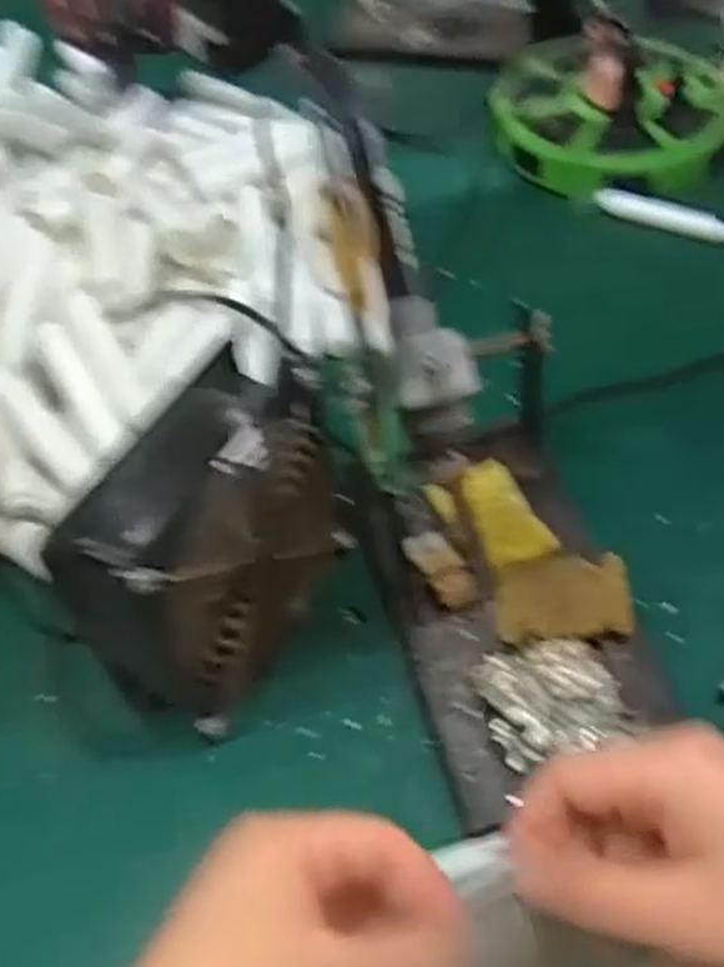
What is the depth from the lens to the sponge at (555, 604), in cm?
43.3
